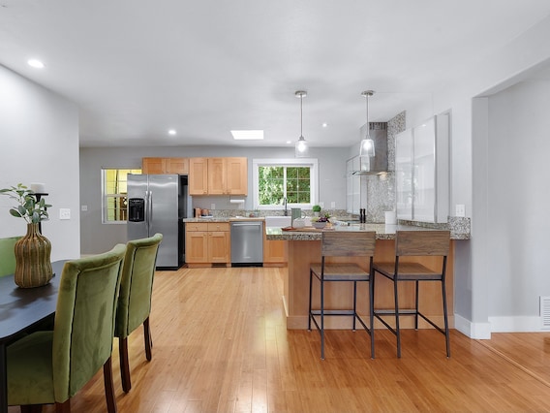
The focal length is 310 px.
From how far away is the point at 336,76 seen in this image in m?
2.94

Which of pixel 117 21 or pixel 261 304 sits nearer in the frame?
pixel 117 21

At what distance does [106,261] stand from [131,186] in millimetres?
4587

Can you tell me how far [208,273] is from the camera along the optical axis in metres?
5.18

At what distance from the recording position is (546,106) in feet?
9.60

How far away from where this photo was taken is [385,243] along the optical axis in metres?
2.97

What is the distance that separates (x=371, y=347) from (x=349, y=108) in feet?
9.16

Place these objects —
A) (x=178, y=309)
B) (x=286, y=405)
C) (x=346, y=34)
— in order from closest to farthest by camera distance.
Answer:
(x=286, y=405), (x=346, y=34), (x=178, y=309)

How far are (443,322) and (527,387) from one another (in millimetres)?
953

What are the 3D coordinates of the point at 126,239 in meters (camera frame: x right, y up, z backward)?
(-3.03, -0.68, -6.13)

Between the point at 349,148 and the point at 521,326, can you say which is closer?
the point at 521,326

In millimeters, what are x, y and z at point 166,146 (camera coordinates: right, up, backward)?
(-2216, 1208, -6148)

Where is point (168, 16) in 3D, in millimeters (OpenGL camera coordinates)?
(-693, 1233, -1976)

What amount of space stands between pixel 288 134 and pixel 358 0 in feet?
11.0

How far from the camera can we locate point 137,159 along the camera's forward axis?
6.23m

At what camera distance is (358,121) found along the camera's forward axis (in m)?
4.56

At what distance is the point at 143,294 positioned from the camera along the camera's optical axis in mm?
2124

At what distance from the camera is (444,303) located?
2438 mm

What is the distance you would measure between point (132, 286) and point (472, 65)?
325cm

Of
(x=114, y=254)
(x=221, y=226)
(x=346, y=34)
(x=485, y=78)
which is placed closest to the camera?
(x=114, y=254)

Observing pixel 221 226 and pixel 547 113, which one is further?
pixel 221 226

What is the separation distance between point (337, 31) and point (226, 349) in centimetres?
255

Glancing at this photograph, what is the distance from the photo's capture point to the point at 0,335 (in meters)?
1.07
